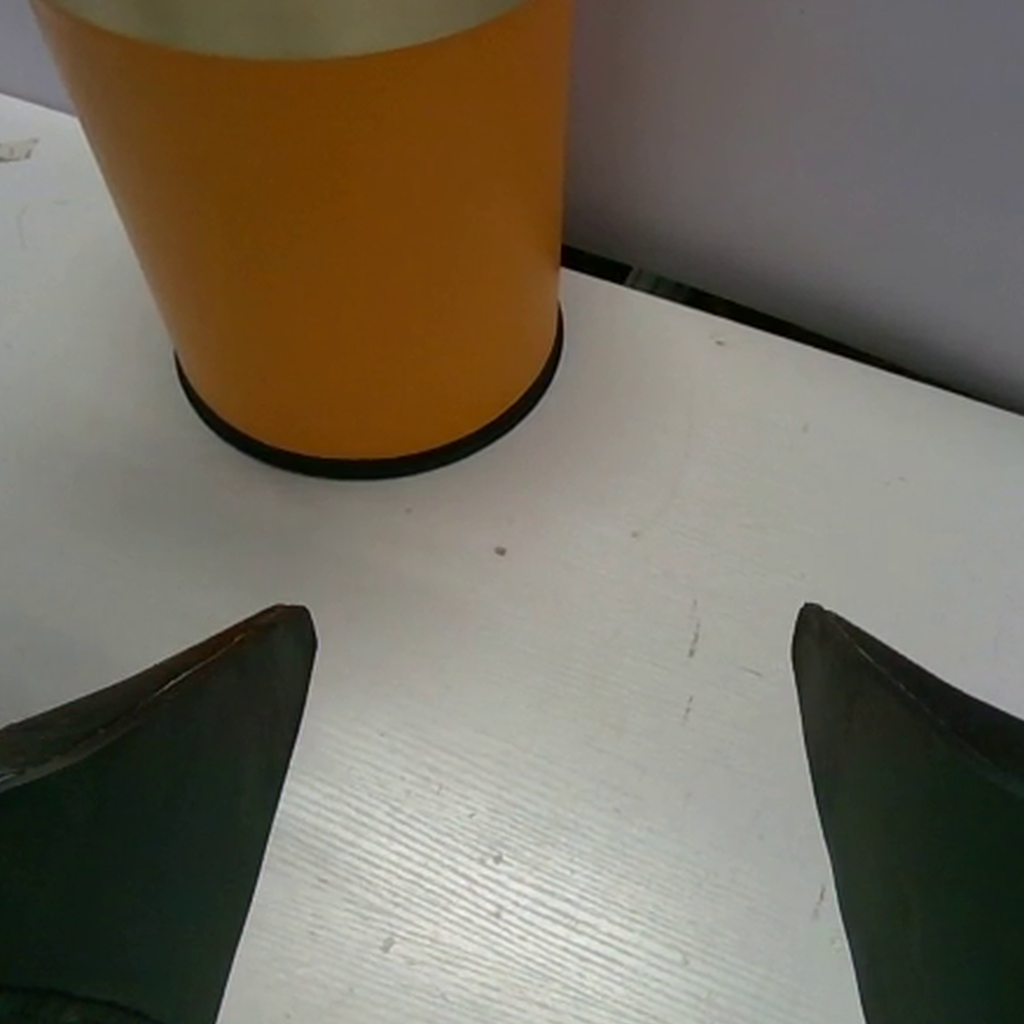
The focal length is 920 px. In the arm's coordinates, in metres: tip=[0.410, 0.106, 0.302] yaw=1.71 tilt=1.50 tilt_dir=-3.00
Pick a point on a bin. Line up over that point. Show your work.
Bin: at (333, 150)
Spot straight below the gripper: (525, 959)
Gap right in the picture ≈ -0.088 m
Gap up in the picture ≈ 0.241 m
Picture right, in the arm's axes = (cos(yaw), sin(yaw)) = (cos(1.71), sin(1.71)) = (-0.139, 0.990)
Picture up, in the arm's axes = (-sin(yaw), cos(yaw)) = (-0.990, -0.139)
Move = gap right × picture right + gap up × picture up = -0.088 × (-0.139, 0.990) + 0.241 × (-0.990, -0.139) = (-0.226, -0.121) m
Goal = tip + move = (0.410, 0.106) + (-0.226, -0.121) = (0.184, -0.015) m
Distance to move = √((-0.226)² + (-0.121)²) = 0.256 m
Lined up already (within 0.02 m)? 0.256 ≥ 0.02, so no
